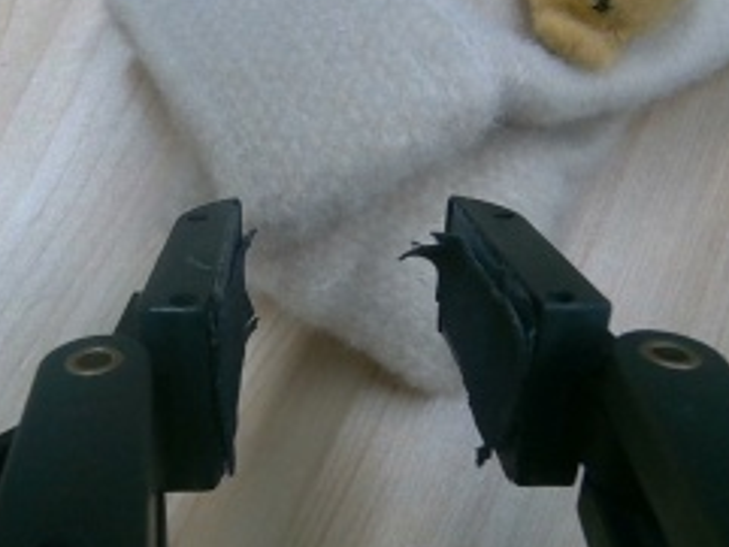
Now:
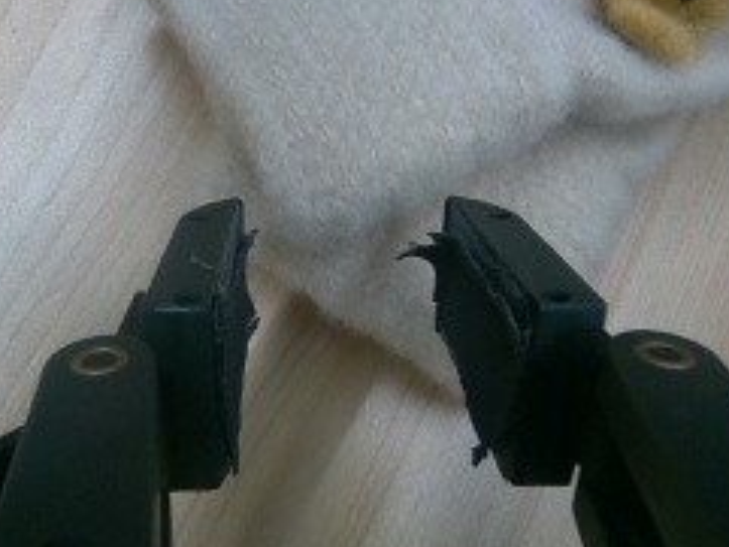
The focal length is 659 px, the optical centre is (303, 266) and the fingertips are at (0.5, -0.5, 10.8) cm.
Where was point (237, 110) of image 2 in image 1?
[193, 127]
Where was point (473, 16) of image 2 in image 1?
[405, 33]
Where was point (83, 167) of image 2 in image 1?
[67, 186]
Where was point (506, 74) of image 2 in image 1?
[435, 84]
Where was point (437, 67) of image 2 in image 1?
[372, 81]
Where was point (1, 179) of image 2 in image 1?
out of view
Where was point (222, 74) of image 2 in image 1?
[179, 96]
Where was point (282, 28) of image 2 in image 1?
[233, 53]
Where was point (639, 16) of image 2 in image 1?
[557, 28]
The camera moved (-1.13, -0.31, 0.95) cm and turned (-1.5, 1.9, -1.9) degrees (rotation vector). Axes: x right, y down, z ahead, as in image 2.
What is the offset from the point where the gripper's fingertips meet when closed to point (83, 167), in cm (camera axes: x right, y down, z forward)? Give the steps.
Match in image 1: (67, 186)
Lens distortion: small
Without the rotation = (67, 186) rotated by (1.5, -1.9, 1.9) degrees = (44, 159)
Parallax in x = 44 - 83 = -39 px
Pixels from centre = 44 - 303 = -259 px
Depth = (focal length · move right - pixels from centre · move ahead) / parallax = (659 · (-1.13) - (-259) · 0.95) / (-39) = (-744.67 - (-246.05)) / (-39) = -498.62 / (-39) = 12.8 cm
Right of the camera = (x - centre x) · depth / focal length = (83 - 303) · 12.8 / 659 = -4.3 cm
Down from the camera = (y - centre y) · depth / focal length = (167 - 266) · 12.8 / 659 = -1.9 cm
Offset = (right, down, depth) - fingertips = (-4.3, -1.9, 12.8) - (0.5, -0.5, 10.8) = (-4.8, -1.4, 2.0) cm
Is that point where the fingertips would close? no
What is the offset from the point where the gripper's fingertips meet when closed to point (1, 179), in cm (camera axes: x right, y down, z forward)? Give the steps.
Match in image 1: out of view, so can't triangulate
Depth by eye ≈ 12.8 cm
Right of the camera = (x - centre x) · depth / focal length = (1 - 303) · 12.8 / 659 = -5.9 cm
Down from the camera = (y - centre y) · depth / focal length = (179 - 266) · 12.8 / 659 = -1.7 cm
Offset = (right, down, depth) - fingertips = (-5.9, -1.7, 12.8) - (0.5, -0.5, 10.8) = (-6.4, -1.2, 2.0) cm
Is that point where the fingertips would close? no
